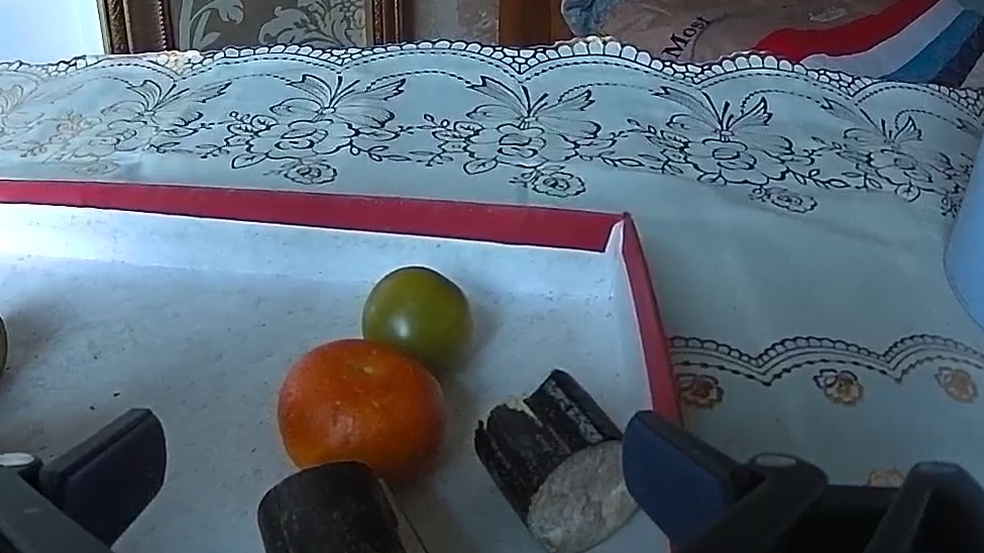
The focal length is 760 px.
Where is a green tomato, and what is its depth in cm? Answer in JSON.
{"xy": [418, 312], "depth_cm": 21.7}
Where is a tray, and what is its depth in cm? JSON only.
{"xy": [177, 303], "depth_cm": 27.2}
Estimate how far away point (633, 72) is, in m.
0.484
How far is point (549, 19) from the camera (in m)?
1.093
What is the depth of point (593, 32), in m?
1.036
